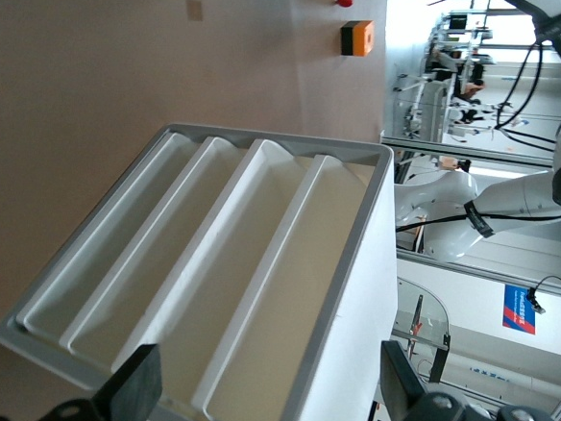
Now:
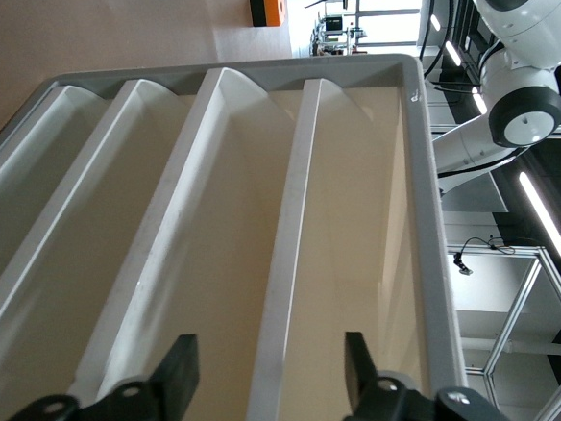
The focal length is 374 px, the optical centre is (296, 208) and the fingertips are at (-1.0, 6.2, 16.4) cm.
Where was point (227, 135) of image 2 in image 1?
[265, 178]
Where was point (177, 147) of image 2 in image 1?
[223, 192]
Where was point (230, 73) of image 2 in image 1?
[269, 143]
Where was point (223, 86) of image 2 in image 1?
[265, 150]
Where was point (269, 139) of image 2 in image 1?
[293, 184]
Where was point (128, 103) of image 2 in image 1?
[206, 151]
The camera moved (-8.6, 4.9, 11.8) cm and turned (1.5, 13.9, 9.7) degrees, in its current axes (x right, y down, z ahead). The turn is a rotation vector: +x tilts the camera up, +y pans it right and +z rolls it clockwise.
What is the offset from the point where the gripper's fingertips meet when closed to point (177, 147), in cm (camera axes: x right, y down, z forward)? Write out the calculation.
Same point in image 1: (223, 192)
Lens distortion: small
With the camera's turn undone = (223, 192) rotated by (-1.5, -13.9, -9.7) degrees = (122, 223)
Disparity in y = 223 - 147 = 76 px
Pixels from centre = 223 - 208 = 15 px
Depth = (focal length * move down - pixels from centre * move ahead) / disparity = (374 * 4.9 - 15 * 11.8) / 76 = (1832.6 - 177) / 76 = 1655.6 / 76 = 21.8 cm
Right of the camera = (x - centre x) * depth / focal length = (177 - 296) * 21.8 / 374 = -6.9 cm
Down from the camera = (y - centre y) * depth / focal length = (147 - 208) * 21.8 / 374 = -3.6 cm
Offset = (right, down, depth) - fingertips = (-6.9, -3.6, 21.8) - (-1.0, 6.2, 16.4) = (-5.9, -9.8, 5.4) cm
Between the fingers? no
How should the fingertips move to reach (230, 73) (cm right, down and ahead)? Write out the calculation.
Same point in image 1: (269, 143)
Lens distortion: small
With the camera's turn undone = (269, 143) rotated by (-1.5, -13.9, -9.7) degrees = (164, 164)
Disparity in y = 164 - 73 = 91 px
Pixels from centre = 164 - 208 = -44 px
Depth = (focal length * move down - pixels from centre * move ahead) / disparity = (374 * 4.9 - (-44) * 11.8) / 91 = (1832.6 - (-519.2)) / 91 = 2351.8 / 91 = 25.8 cm
Right of the camera = (x - centre x) * depth / focal length = (230 - 296) * 25.8 / 374 = -4.6 cm
Down from the camera = (y - centre y) * depth / focal length = (73 - 208) * 25.8 / 374 = -9.3 cm
Offset = (right, down, depth) - fingertips = (-4.6, -9.3, 25.8) - (-1.0, 6.2, 16.4) = (-3.6, -15.5, 9.4) cm
Between the fingers? no
